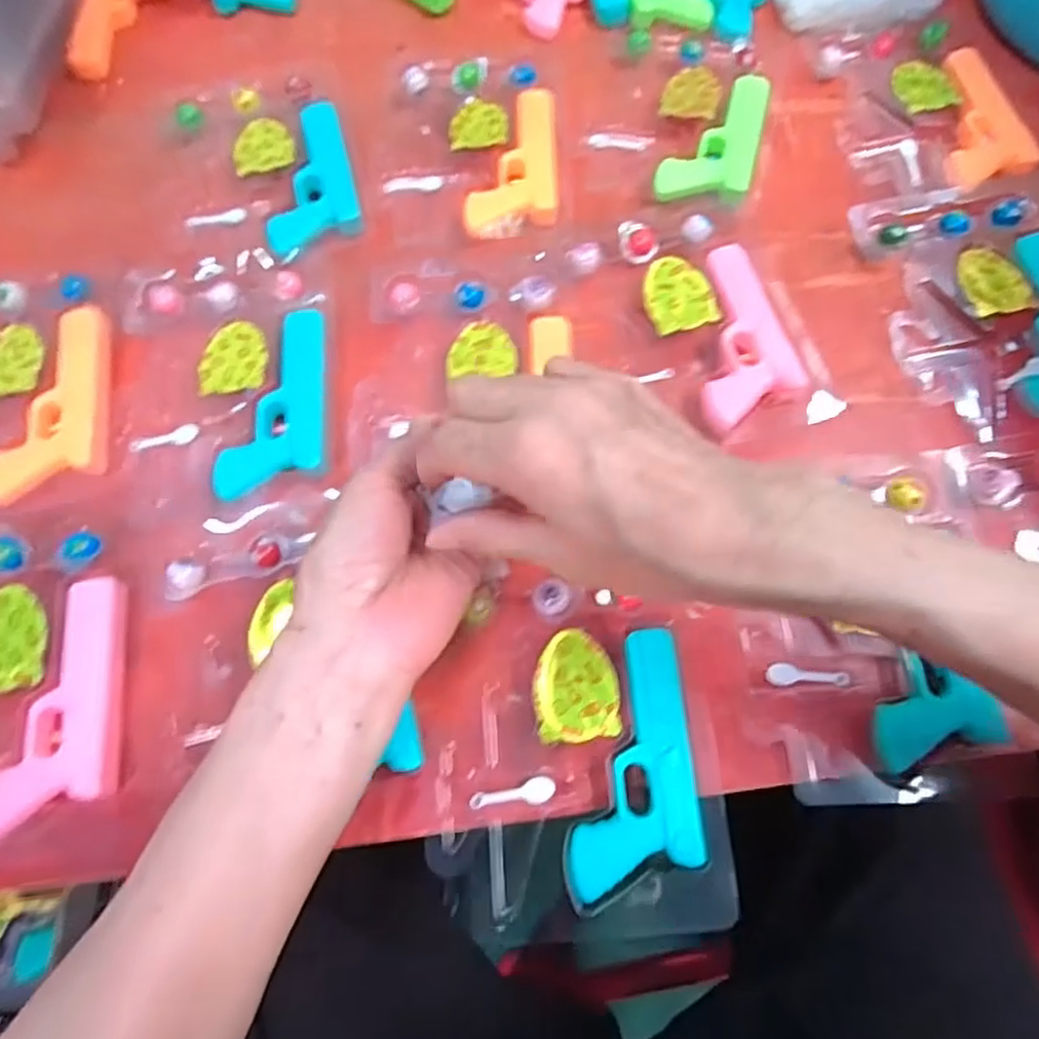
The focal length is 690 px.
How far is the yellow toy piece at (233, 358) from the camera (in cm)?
40.5
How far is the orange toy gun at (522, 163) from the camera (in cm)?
46.2
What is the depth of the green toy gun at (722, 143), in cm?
47.1
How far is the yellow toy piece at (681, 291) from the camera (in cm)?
41.9
